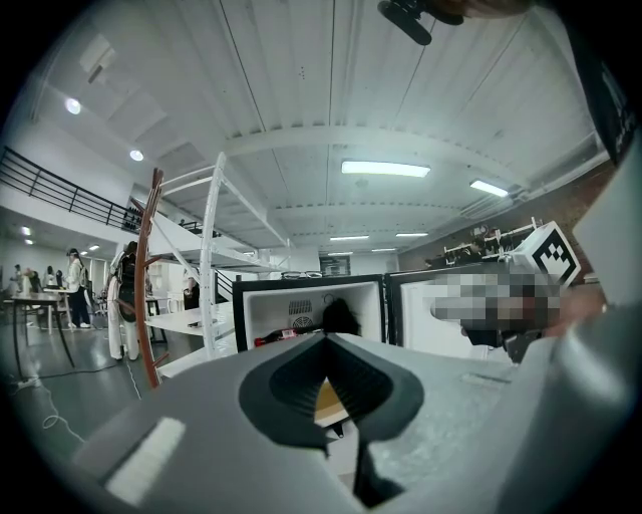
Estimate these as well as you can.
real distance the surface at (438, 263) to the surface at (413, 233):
1.3 metres.
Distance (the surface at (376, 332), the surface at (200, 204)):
1.4 metres.
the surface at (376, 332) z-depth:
0.4 metres.
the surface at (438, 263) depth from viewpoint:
4.1 metres.
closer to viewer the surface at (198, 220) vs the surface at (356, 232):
The surface at (198, 220).
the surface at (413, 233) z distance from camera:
4.5 metres.
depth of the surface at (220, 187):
0.8 metres.
